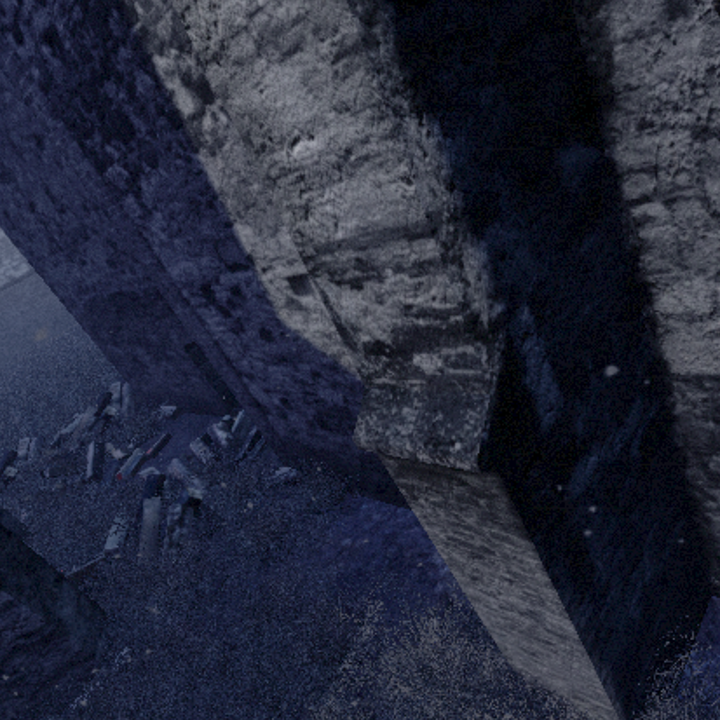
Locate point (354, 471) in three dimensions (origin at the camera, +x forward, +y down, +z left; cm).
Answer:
(546, 111, 3)

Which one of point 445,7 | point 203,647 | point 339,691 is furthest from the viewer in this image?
point 203,647

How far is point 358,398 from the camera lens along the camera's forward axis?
178 inches

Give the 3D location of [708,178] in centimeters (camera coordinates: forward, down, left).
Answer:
(190, -64, -123)

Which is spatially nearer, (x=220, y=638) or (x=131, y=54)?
(x=131, y=54)

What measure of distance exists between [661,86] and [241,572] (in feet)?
16.4

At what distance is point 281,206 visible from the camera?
1.88 metres

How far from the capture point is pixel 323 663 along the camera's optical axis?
390cm

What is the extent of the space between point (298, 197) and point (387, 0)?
0.59 metres

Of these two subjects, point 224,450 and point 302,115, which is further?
point 224,450

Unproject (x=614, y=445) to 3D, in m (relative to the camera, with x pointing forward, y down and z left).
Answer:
(2.23, 0.36, -1.08)

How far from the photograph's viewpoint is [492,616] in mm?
2510

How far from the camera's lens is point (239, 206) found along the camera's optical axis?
13.0ft

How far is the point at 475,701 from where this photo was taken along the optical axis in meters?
3.07

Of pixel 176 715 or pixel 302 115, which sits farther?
pixel 176 715

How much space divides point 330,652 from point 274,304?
2.63 m

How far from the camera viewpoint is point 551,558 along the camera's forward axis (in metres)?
1.93

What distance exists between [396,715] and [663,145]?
3153 millimetres

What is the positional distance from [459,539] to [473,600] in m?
0.54

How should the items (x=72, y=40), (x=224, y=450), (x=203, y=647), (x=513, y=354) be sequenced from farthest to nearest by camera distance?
1. (x=224, y=450)
2. (x=203, y=647)
3. (x=72, y=40)
4. (x=513, y=354)

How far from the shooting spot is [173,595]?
5348 mm

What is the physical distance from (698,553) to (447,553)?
1.67 m

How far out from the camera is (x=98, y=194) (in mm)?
5332
